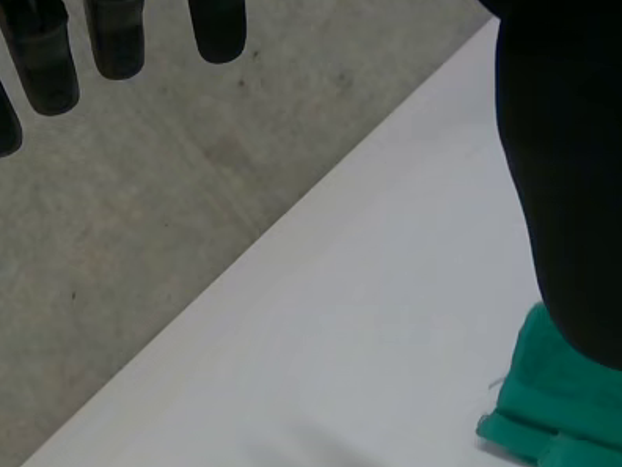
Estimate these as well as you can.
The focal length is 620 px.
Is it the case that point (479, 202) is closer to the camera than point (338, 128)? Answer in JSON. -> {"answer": true}
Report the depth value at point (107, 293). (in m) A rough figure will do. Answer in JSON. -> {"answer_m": 0.67}
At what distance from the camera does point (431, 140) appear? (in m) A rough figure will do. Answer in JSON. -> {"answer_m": 0.65}
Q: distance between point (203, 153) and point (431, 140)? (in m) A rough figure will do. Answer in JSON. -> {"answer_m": 0.25}
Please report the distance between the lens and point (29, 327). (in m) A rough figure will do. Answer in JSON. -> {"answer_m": 0.63}
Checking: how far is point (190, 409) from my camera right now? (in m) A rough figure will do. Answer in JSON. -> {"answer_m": 0.49}
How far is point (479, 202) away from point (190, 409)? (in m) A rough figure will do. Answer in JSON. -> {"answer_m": 0.28}
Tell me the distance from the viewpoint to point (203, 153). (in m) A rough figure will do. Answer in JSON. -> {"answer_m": 0.72}
